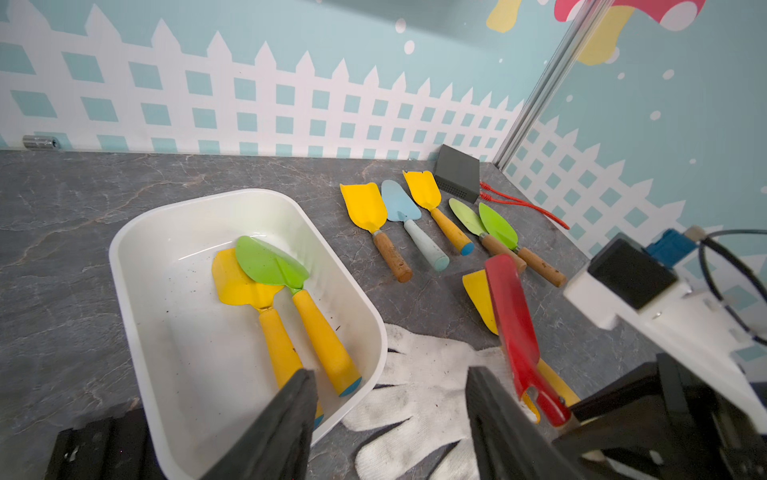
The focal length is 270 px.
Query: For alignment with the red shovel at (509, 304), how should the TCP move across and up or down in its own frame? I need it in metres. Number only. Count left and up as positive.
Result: -0.091, -0.047
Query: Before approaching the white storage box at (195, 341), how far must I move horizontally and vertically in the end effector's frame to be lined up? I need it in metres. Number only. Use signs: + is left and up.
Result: +0.179, -0.109
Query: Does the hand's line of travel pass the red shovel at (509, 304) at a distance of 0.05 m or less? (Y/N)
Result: N
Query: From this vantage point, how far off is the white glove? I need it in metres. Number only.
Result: 0.292
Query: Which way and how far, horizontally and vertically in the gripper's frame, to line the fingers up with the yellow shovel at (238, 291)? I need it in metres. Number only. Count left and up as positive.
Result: +0.146, -0.078
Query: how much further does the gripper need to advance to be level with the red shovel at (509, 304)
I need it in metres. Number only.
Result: 0.093
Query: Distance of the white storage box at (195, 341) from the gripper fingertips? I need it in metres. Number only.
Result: 0.240
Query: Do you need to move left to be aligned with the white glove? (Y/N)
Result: N
